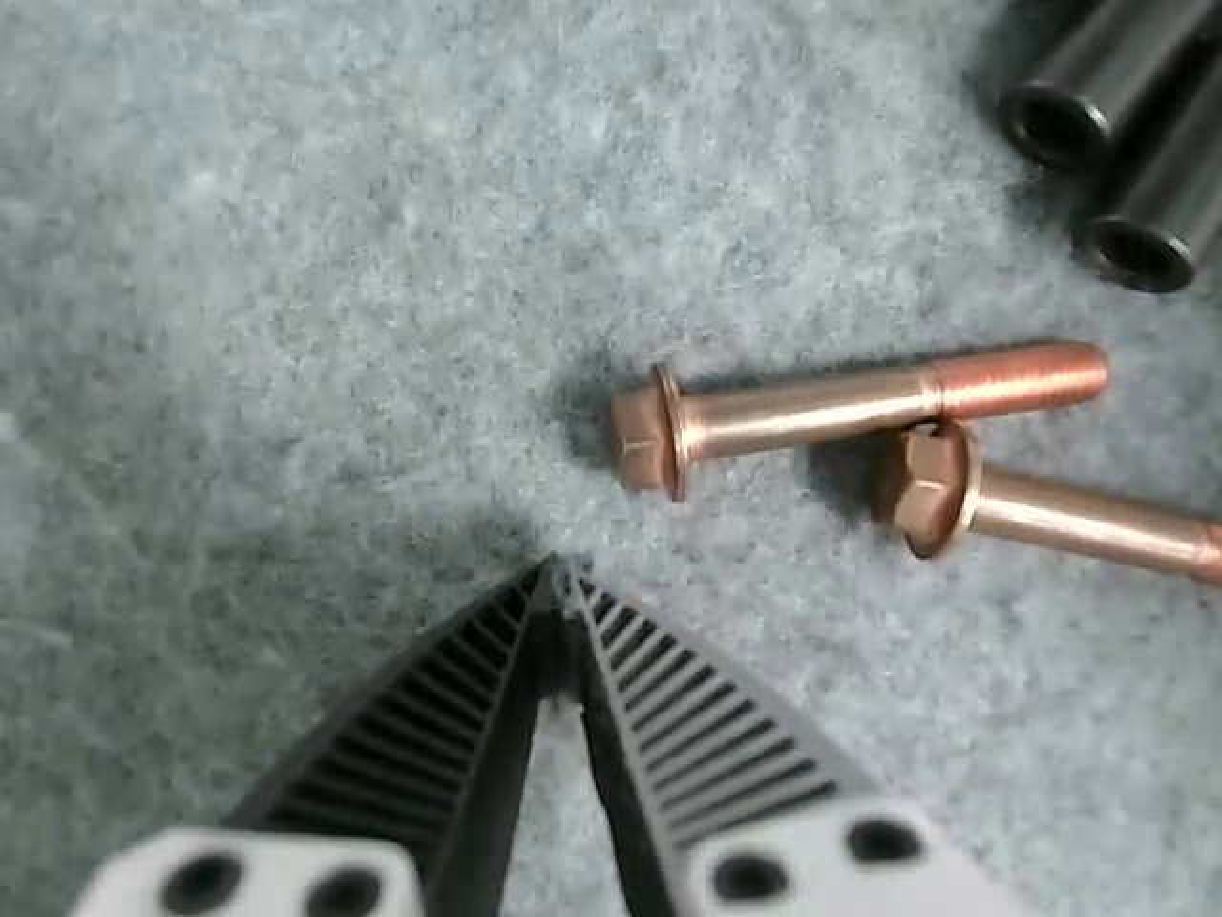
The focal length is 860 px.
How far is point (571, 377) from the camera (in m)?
0.138
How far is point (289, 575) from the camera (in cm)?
13.9
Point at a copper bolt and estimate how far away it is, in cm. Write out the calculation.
Location: (940, 491)
Edges: (882, 485), (1167, 511)
Size in the image = √((1167 − 882)² + (511 − 485)²) = 286 px
Physical size ≈ 4.1 cm
Distance from the camera = focal length × physical size / size in the image = 860 × 4.1 / 286 = 12.3 cm
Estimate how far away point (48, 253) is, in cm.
14.3
